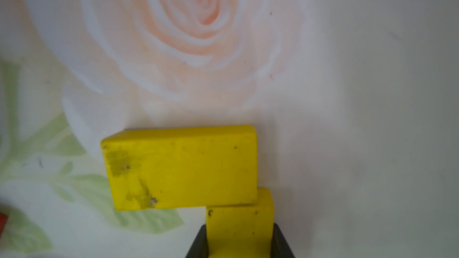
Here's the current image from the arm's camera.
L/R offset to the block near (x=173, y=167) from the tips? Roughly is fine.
Left by 1 in
